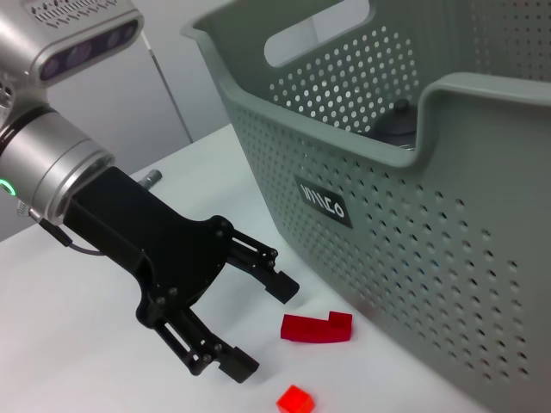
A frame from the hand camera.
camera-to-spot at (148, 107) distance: 80.1 cm
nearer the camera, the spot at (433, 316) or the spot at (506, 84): the spot at (506, 84)
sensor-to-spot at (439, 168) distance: 19.1 cm
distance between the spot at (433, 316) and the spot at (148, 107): 64.0 cm
